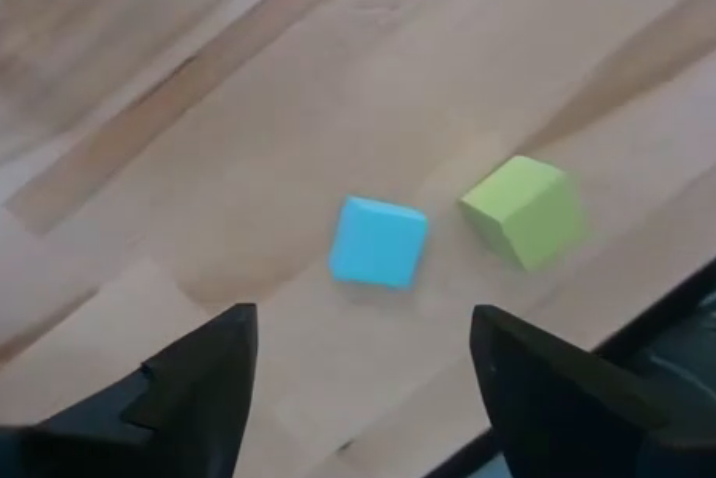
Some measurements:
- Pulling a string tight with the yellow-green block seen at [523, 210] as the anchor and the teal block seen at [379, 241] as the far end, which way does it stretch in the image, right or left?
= left
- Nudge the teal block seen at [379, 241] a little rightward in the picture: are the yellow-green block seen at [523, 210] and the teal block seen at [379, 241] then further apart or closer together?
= closer together
